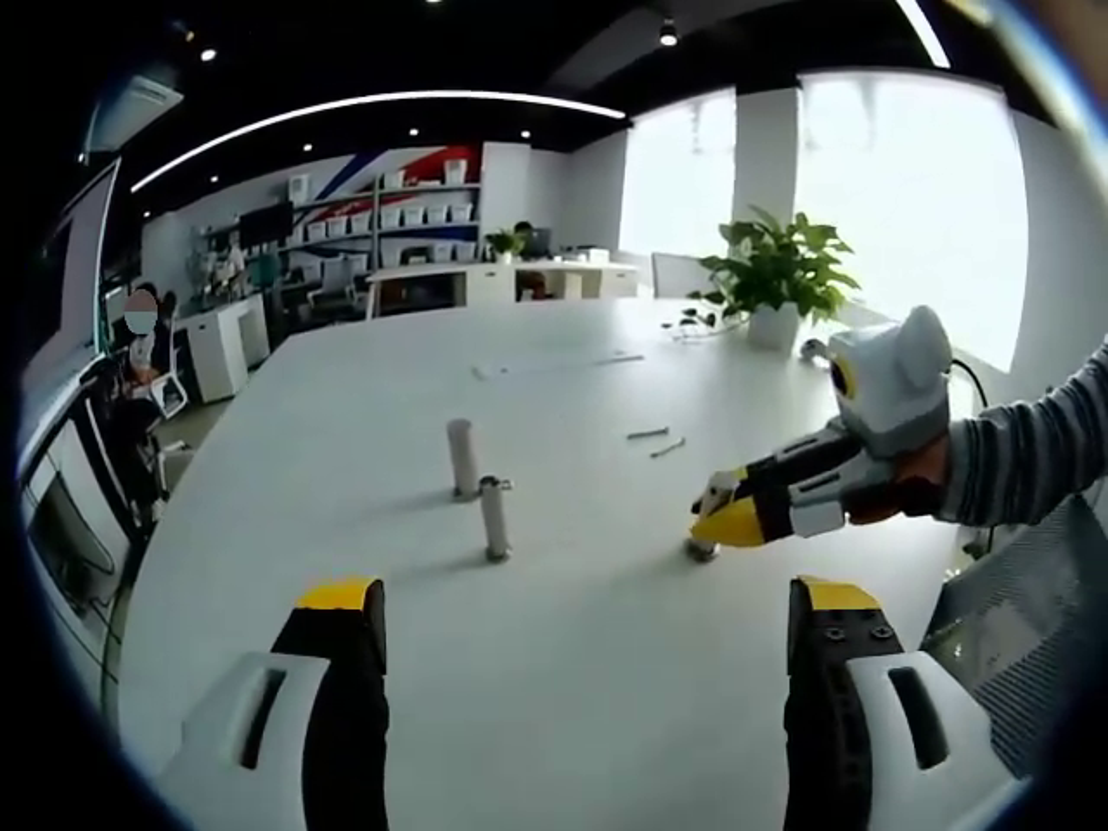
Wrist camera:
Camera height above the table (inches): 7.6
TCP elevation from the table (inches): 3.4
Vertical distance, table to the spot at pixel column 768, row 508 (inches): 2.6
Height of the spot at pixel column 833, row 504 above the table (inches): 3.3
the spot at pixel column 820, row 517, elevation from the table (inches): 2.9
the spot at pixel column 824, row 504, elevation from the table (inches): 3.3
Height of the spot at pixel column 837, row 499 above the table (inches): 3.4
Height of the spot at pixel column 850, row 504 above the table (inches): 3.4
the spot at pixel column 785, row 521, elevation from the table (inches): 2.5
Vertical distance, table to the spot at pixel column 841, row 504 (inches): 3.4
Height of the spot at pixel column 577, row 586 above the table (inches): 0.0
